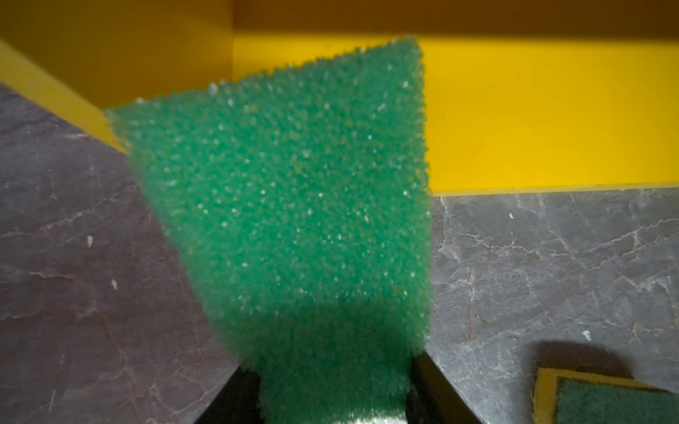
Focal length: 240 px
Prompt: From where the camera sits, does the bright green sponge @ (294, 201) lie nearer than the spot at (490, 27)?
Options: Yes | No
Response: Yes

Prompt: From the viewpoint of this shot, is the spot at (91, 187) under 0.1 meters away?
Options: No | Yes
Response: No

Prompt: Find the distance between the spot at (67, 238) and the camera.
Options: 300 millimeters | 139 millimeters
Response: 139 millimeters

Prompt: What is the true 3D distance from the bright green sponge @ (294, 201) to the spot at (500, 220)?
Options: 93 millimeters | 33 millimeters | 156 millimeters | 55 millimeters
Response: 156 millimeters

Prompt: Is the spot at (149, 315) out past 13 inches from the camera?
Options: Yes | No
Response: No

